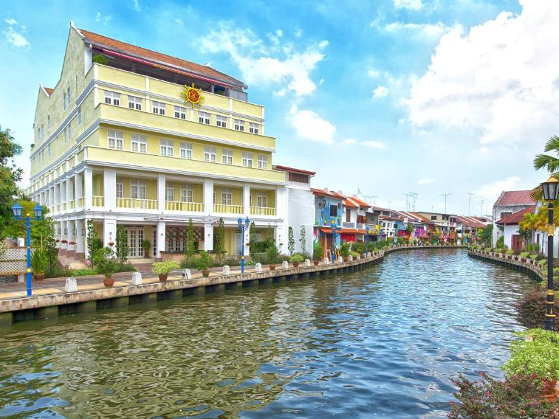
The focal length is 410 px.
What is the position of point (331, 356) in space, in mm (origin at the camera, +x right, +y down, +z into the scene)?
(1589, 4521, 12513)

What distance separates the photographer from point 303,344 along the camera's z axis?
1390cm

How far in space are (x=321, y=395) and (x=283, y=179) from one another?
105ft

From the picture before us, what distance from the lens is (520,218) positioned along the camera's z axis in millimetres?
65681

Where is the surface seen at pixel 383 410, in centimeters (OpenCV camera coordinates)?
(221, 428, 859)

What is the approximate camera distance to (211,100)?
38349 millimetres

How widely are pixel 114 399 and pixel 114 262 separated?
1686 centimetres

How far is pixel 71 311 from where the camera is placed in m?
19.2

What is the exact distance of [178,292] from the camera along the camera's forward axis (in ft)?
77.9

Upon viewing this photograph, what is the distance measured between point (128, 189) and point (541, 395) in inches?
1286

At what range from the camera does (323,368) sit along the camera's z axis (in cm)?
1138

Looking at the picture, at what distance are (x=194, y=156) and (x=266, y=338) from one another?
2463cm

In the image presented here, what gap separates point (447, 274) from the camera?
3984cm

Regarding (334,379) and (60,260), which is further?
(60,260)

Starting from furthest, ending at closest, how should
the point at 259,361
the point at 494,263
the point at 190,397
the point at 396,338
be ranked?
the point at 494,263
the point at 396,338
the point at 259,361
the point at 190,397

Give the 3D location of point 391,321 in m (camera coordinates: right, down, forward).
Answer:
(4.84, 4.86, 17.63)

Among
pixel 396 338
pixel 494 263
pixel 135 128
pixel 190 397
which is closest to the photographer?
pixel 190 397

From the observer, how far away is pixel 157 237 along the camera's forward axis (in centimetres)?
3271

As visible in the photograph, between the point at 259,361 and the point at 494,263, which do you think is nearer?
the point at 259,361

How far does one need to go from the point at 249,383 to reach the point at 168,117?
1105 inches

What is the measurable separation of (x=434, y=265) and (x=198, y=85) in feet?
117

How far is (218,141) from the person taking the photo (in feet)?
122
